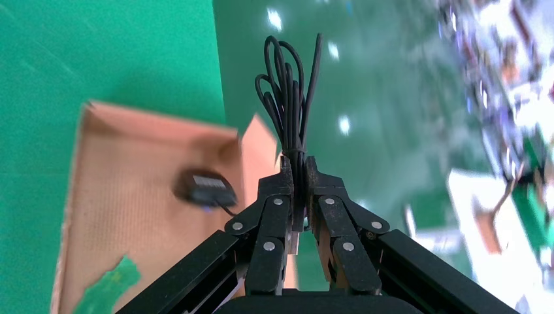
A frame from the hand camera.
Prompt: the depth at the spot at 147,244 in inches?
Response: Close to 12.2 in.

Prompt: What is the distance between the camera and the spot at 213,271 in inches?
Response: Somewhere near 3.3 in.

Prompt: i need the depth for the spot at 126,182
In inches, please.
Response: 12.4 in or so.

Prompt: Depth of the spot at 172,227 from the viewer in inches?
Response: That's 13.1 in.

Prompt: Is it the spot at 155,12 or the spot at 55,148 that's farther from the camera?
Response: Looks like the spot at 155,12.

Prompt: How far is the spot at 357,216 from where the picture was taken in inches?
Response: Close to 4.1 in.

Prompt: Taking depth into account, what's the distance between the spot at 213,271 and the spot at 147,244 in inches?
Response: Around 10.4 in, point to point.

